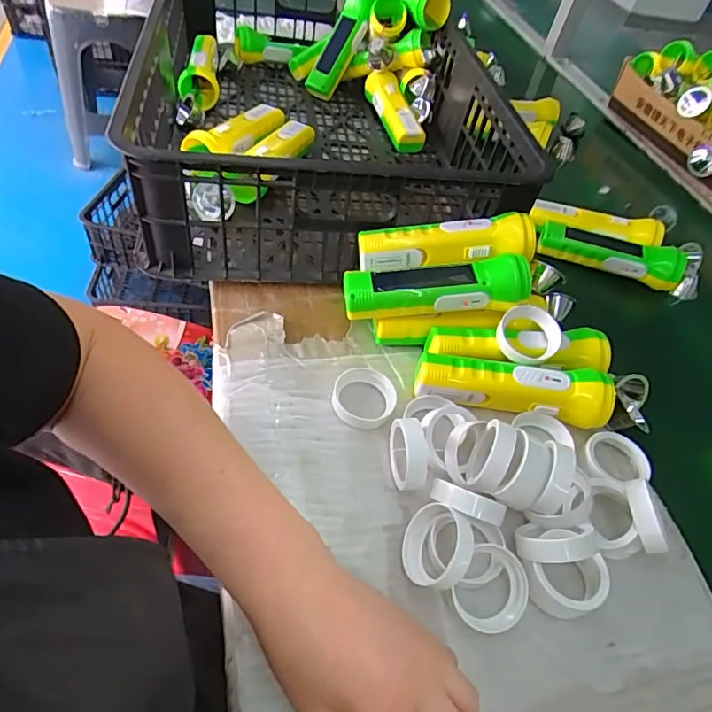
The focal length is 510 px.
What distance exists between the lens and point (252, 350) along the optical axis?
0.46 meters

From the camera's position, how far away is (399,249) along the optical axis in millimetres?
461

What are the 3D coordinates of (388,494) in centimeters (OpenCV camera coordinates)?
(2.4, 10.4, 38.7)

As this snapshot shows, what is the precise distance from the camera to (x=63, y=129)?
162.2 centimetres

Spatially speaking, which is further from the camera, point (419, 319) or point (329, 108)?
point (329, 108)

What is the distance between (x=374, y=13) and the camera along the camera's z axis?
630 millimetres

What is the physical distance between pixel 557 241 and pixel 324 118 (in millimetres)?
362

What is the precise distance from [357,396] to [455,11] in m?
0.80

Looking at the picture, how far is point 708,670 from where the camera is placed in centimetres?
32.1

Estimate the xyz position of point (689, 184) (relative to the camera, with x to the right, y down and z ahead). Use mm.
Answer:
(432, -222, 665)

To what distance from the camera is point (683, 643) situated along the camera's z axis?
331 millimetres

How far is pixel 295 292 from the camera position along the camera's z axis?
0.51m

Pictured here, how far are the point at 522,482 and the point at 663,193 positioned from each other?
0.58 m

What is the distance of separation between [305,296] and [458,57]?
0.37 metres

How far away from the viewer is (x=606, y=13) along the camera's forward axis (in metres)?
1.04

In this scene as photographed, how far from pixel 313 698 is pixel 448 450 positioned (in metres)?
0.19

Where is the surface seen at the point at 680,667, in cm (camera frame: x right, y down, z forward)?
(20.3, 19.5, 32.1)

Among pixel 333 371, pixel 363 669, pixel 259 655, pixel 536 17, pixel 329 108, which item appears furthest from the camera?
pixel 536 17

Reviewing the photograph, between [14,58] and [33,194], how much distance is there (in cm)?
44.3

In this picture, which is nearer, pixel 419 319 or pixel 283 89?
pixel 419 319

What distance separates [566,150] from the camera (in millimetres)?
701

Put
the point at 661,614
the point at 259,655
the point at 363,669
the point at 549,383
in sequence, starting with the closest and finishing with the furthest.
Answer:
1. the point at 363,669
2. the point at 259,655
3. the point at 661,614
4. the point at 549,383

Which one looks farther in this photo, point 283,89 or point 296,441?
point 283,89
